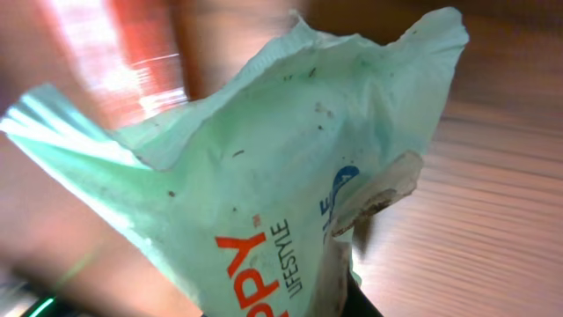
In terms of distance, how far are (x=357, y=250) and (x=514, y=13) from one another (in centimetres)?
10.8

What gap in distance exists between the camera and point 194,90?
0.377ft

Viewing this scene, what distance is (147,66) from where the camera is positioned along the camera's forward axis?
0.381 ft

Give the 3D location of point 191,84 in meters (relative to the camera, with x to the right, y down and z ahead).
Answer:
(-0.035, -0.029, 0.114)

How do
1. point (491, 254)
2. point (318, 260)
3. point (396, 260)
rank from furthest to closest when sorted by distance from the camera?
1. point (396, 260)
2. point (491, 254)
3. point (318, 260)

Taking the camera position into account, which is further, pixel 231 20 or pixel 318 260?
pixel 231 20

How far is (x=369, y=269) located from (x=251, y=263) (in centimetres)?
10.6

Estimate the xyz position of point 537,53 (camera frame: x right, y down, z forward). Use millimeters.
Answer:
(62, -25, 68)

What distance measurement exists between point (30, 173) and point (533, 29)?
31.9 centimetres

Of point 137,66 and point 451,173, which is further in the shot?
point 137,66

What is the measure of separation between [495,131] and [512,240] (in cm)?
4.8

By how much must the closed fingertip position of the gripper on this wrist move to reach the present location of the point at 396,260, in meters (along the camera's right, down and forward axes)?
(0.055, 0.013, 0.037)

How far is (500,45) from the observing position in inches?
2.76

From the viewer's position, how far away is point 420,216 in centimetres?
11.1

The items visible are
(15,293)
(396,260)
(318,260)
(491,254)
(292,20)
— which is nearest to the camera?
(318,260)

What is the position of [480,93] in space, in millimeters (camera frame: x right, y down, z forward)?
(56, -18, 78)

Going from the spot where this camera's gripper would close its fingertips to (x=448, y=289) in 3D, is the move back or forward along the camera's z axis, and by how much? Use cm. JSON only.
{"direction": "forward", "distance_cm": 3.6}

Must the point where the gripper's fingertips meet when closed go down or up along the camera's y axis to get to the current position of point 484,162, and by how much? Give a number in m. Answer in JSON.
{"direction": "up", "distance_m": 0.033}

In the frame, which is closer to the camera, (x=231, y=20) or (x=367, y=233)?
(x=231, y=20)

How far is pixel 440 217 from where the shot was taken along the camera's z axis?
0.355 feet

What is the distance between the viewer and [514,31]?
6.8cm

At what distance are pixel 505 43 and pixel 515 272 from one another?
9.1cm

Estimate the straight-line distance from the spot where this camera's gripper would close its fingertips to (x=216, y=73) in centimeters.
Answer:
7.1

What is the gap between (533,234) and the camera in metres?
0.10

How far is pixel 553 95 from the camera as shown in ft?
0.24

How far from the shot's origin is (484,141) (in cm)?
8.5

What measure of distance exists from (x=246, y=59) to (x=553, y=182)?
10.3cm
